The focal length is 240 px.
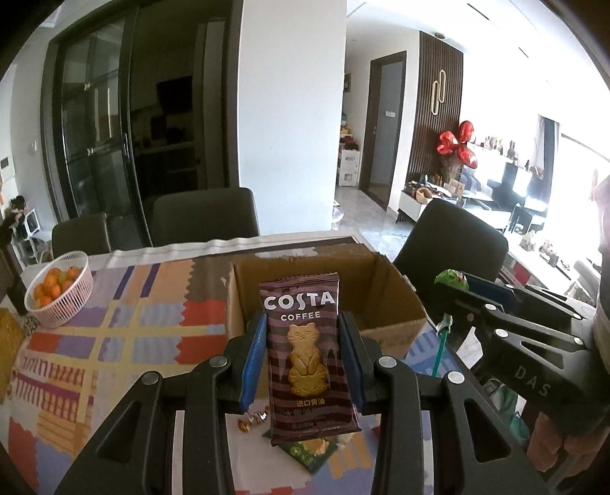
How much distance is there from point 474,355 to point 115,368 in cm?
171.0

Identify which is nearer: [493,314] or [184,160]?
[493,314]

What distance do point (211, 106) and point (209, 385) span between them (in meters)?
1.546

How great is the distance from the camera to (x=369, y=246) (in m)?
0.668

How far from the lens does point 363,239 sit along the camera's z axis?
2.314 feet

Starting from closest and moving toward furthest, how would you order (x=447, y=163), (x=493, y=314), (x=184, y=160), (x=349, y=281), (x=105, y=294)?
(x=493, y=314) < (x=349, y=281) < (x=105, y=294) < (x=447, y=163) < (x=184, y=160)

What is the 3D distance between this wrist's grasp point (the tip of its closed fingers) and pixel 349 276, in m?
0.252

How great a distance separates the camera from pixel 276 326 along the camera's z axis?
0.390ft

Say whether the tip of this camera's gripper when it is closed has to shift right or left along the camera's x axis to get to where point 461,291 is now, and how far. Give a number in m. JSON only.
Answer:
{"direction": "right", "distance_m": 0.097}

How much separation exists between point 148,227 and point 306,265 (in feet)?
5.220

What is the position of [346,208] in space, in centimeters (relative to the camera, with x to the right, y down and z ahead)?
(55.9, -63.8, 285.8)

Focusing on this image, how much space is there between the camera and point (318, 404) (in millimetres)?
100

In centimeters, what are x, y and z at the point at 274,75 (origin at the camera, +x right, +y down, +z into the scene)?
(-15.1, -99.3, 97.6)

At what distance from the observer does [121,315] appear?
392 millimetres

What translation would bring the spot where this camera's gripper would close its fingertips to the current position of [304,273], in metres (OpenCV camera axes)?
(0.004, -0.013, 0.220)

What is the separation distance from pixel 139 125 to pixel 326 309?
392.1 centimetres

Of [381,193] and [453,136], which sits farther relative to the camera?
[381,193]

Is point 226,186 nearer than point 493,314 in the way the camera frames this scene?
No

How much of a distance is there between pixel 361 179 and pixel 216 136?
2.746m

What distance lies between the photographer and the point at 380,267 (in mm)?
359

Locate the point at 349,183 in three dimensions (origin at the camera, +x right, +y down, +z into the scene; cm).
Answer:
(75.1, -121.4, 357.5)

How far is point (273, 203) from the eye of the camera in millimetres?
1425

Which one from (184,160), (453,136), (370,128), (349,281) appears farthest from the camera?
(370,128)

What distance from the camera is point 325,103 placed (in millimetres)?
1128

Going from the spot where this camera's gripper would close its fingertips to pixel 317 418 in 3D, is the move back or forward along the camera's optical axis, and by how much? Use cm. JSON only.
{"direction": "back", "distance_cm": 3.3}

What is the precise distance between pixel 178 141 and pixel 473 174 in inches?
170.97

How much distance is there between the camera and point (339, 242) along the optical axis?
0.680m
